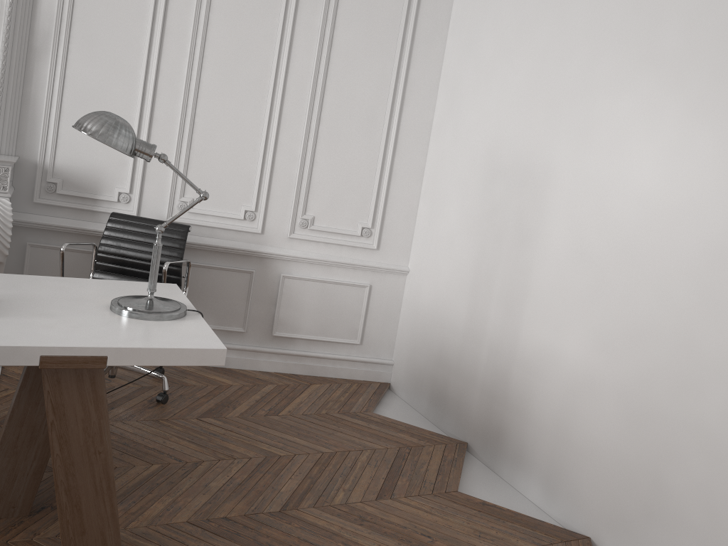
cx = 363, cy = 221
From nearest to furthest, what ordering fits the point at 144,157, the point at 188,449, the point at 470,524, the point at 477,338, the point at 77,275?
the point at 144,157
the point at 470,524
the point at 188,449
the point at 477,338
the point at 77,275

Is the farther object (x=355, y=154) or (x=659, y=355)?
(x=355, y=154)

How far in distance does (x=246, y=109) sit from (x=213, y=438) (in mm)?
1940

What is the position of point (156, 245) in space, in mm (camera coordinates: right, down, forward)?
(-756, 86, 2291)

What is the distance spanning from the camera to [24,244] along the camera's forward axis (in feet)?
12.3

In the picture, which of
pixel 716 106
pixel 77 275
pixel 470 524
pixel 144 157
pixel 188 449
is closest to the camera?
pixel 144 157

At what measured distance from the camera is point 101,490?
6.57ft

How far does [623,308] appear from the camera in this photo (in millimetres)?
2659

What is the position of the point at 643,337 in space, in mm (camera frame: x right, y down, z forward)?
(1138, 469, 2557)

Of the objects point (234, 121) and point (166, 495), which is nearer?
point (166, 495)

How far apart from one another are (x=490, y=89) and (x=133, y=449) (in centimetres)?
263

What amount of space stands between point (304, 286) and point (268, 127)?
1044 mm

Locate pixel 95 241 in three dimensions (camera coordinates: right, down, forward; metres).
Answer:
(-1.63, 0.12, 3.81)

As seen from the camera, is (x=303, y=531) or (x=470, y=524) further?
(x=470, y=524)

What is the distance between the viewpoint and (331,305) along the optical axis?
4.13 m

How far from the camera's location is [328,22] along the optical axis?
393cm

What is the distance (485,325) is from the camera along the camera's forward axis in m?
3.44

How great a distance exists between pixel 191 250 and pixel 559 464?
2418 mm

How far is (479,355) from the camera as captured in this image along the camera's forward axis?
3458 mm

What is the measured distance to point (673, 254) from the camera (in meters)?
2.48

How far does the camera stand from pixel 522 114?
335 cm

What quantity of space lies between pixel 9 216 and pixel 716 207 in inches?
130

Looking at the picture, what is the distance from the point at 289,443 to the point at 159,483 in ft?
2.35
